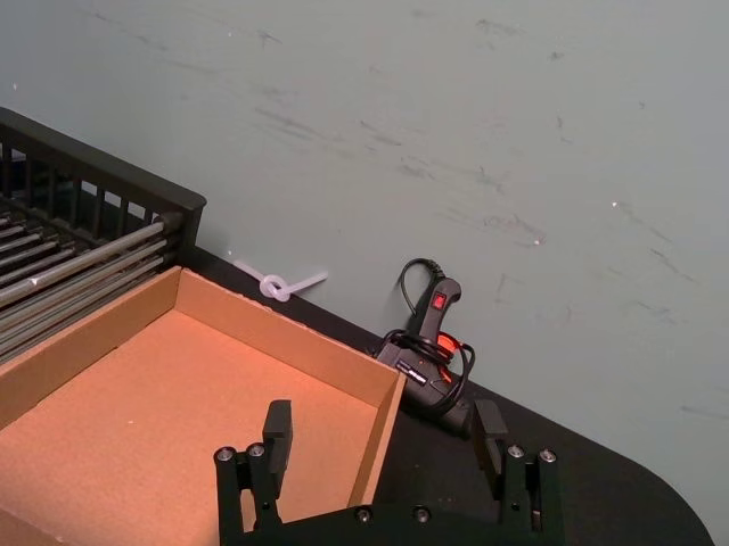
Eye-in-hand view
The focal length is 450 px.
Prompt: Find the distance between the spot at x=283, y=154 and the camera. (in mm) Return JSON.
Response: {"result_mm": 410}

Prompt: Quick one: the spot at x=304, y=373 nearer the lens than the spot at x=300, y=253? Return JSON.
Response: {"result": true}

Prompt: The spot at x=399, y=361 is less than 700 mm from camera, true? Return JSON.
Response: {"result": true}

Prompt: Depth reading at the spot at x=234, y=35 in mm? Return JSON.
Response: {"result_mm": 388}

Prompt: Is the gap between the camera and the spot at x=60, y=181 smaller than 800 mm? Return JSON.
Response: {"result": true}

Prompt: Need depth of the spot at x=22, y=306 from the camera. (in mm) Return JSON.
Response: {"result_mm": 234}

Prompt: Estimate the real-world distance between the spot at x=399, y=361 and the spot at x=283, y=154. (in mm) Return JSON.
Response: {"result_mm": 214}

